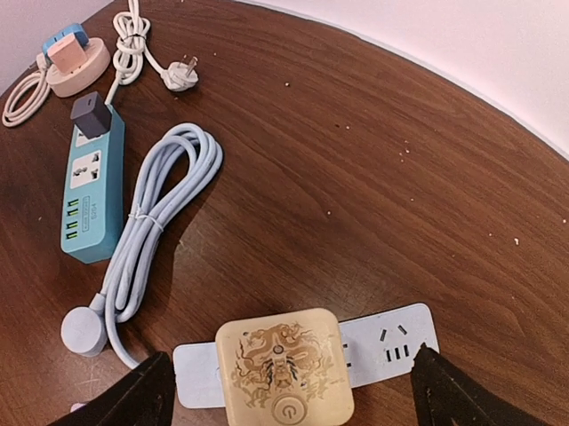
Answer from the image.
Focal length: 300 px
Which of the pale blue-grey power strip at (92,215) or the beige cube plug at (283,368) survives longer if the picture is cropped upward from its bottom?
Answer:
the pale blue-grey power strip
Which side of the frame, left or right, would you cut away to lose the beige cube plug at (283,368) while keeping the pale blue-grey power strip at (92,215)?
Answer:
right
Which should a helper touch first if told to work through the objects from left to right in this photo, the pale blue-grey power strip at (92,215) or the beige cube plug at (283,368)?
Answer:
the pale blue-grey power strip
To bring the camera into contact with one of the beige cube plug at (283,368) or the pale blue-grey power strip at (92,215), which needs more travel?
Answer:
the pale blue-grey power strip
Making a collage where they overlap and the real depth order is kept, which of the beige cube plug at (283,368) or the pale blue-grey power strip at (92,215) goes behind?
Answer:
the pale blue-grey power strip
